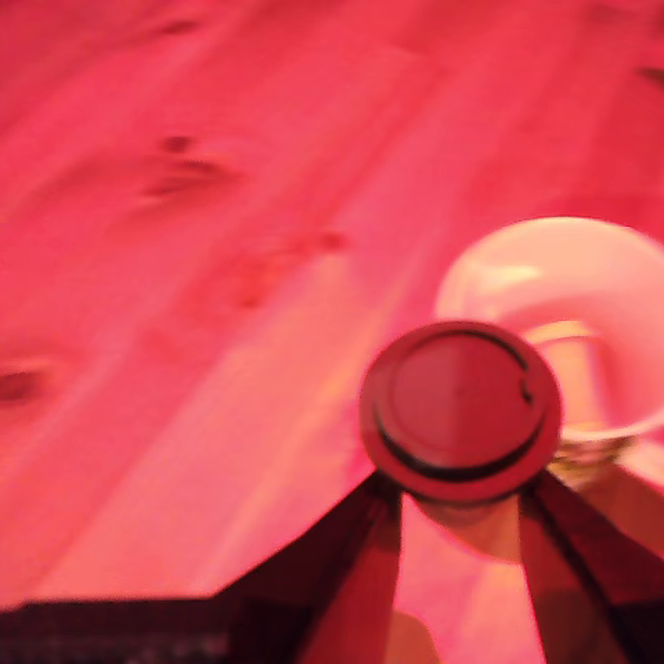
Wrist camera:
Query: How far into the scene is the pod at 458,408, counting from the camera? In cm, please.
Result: 9.6 cm
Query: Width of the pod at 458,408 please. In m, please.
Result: 0.032 m
